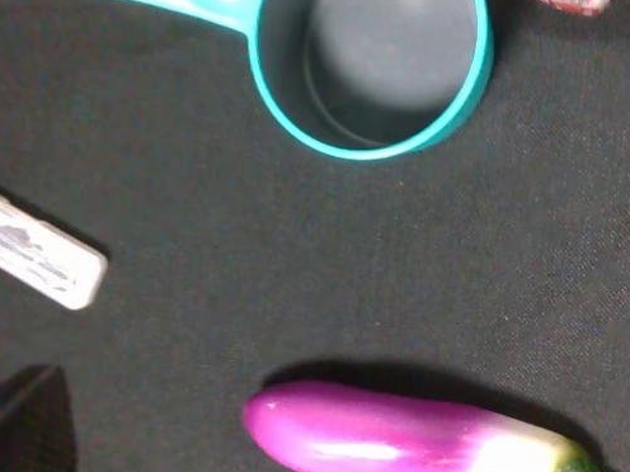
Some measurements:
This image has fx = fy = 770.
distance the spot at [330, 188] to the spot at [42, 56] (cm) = 20
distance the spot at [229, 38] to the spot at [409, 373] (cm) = 22
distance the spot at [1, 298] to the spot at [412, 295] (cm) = 26
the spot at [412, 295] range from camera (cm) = 43
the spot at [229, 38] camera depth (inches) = 17
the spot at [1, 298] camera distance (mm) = 505
